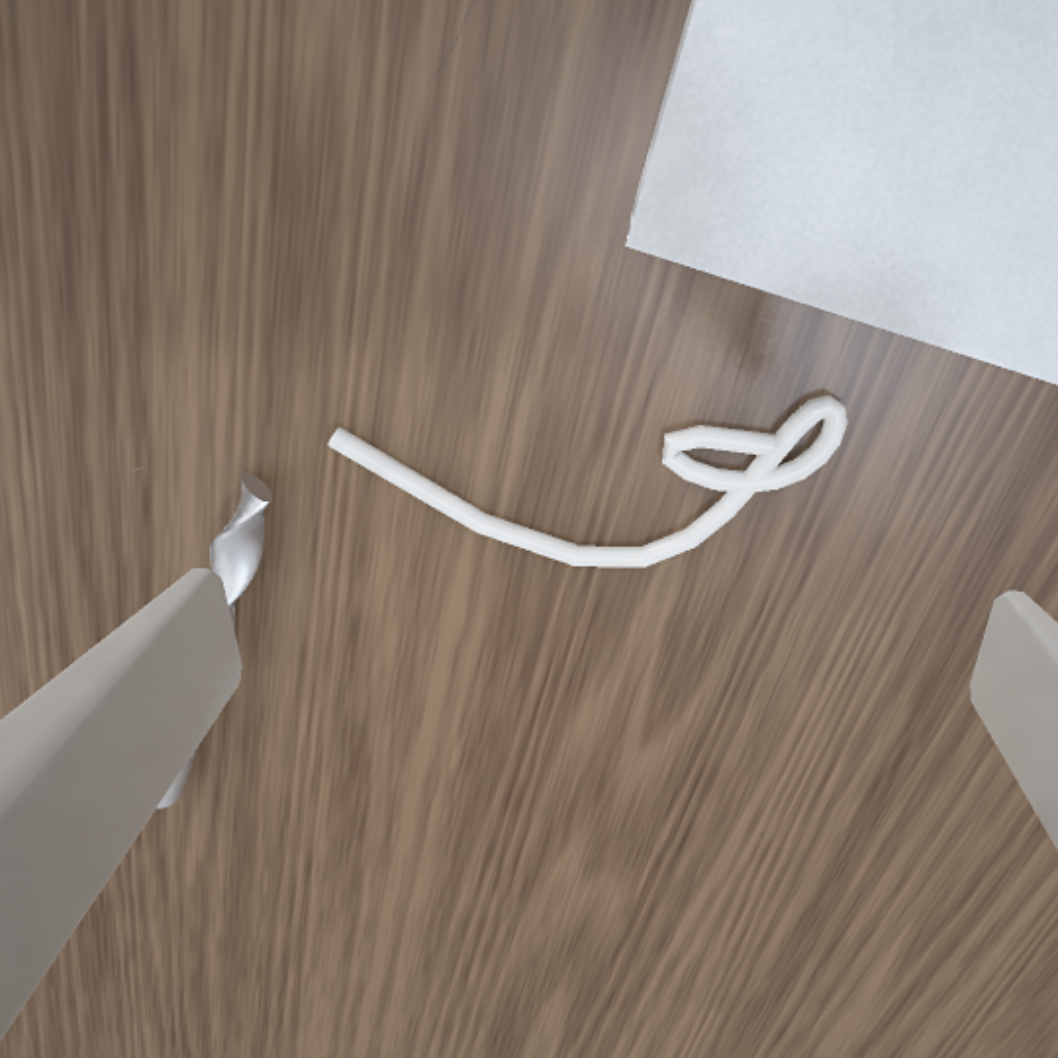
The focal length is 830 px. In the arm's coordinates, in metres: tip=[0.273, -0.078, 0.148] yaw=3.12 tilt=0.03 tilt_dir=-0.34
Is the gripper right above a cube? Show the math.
Cube: pixel (939, 155)
Spot straight below the gripper: (628, 416)
Gap right in the picture ~ 0.037 m
Gap up in the picture ~ 0.056 m
Picture right, in the arm's axes = (cos(yaw), sin(yaw)) = (cos(3.12), sin(3.12)) = (-1.000, 0.022)
Picture up, in the arm's axes = (-sin(yaw), cos(yaw)) = (-0.022, -1.000)
Move = gap right * picture right + gap up * picture up = 0.037 * (-1.000, 0.022) + 0.056 * (-0.022, -1.000) = (-0.038, -0.055) m
Target = tip + move = (0.273, -0.078) + (-0.038, -0.055) = (0.235, -0.133) m
Length of the move = sqrt((-0.038)**2 + (-0.055)**2) = 0.067 m
Lined up (within 0.02 m)? 0.067 >= 0.02, so no
